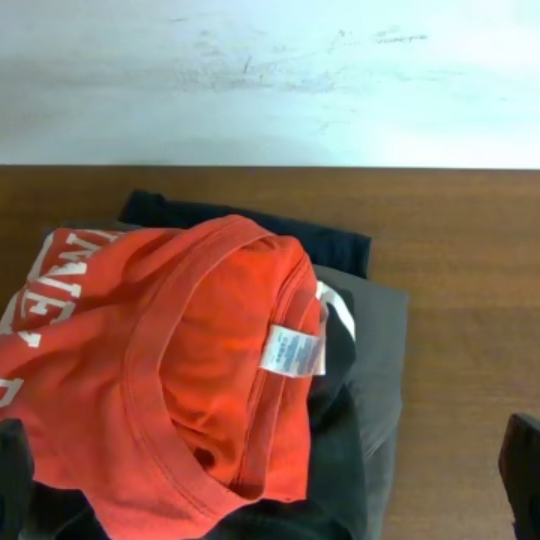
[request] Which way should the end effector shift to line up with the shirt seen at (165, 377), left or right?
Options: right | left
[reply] left
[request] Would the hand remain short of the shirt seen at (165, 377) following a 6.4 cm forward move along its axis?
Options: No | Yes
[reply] Yes
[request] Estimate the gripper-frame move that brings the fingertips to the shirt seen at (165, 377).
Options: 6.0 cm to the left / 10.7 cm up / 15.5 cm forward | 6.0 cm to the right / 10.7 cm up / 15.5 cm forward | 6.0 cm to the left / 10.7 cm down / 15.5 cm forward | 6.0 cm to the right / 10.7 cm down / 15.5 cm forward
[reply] 6.0 cm to the left / 10.7 cm down / 15.5 cm forward
